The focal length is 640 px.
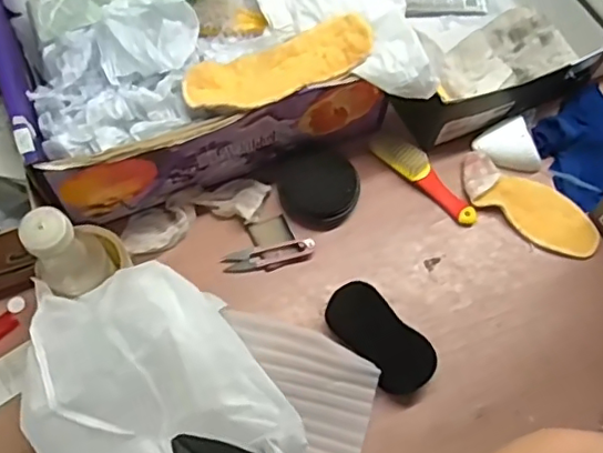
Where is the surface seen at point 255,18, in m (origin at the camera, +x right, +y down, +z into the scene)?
(-0.051, -0.229, 0.700)

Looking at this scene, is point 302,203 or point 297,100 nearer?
point 297,100

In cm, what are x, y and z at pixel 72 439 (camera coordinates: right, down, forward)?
(-18.0, 16.7, 50.0)

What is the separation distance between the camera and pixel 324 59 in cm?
65.6

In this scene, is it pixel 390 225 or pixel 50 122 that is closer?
pixel 50 122

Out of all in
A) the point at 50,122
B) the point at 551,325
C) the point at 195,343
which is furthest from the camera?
the point at 551,325

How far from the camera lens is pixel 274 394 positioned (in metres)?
0.464

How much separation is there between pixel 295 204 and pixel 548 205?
299 mm

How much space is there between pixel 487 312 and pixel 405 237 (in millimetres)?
124

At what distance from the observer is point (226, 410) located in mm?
456

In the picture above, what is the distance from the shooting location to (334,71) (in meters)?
0.652

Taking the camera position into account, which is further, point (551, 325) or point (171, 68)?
point (551, 325)

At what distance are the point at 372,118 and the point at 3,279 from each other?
0.448 metres

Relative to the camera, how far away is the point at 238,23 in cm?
69.4

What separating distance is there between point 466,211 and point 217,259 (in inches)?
11.59

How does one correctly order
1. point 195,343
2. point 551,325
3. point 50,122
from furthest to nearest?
point 551,325 → point 50,122 → point 195,343

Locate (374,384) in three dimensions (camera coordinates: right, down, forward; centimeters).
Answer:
(7.2, 15.7, 63.0)

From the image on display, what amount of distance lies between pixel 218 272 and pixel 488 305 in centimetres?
30.2

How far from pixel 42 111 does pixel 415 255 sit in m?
0.430

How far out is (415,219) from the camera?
0.754 metres

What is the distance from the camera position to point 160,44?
0.640 m

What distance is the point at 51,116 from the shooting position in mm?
641

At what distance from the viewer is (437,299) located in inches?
27.90
